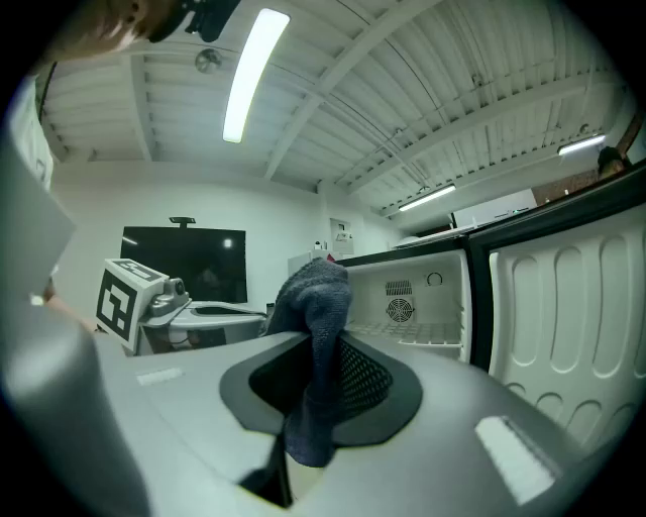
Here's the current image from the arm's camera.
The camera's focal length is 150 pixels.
[request] Could you estimate how far the point at column 345, row 194 is from the camera in cm? Roughly is fine. Write numbers in words.
[reply] Two hundred eighty-nine centimetres
[request] Could you estimate how far the cloth @ column 315, row 294 is from the camera in cm? Roughly is fine. Write numbers in words.
[reply] Ten centimetres
[request] Could you estimate how far the point at column 320, row 287 is from the camera in cm? Roughly is fine. Write numbers in words.
[reply] Ten centimetres
[request] Could you estimate how far the point at column 311, row 222 is from the camera in cm? Roughly is fine. Write numbers in words.
[reply] Two hundred forty-five centimetres
[request] Could you estimate how far the point at column 252, row 280 is from the camera in cm? Roughly is fine. Write numbers in words.
[reply] One hundred seventy-five centimetres
[request] Could you estimate how far the point at column 442, row 196 is from the camera in cm? Roughly is fine. Write numbers in words.
[reply] Two hundred ninety-three centimetres
[request] The point at column 396, row 182 closer than 130 centimetres to the lens?
[reply] No
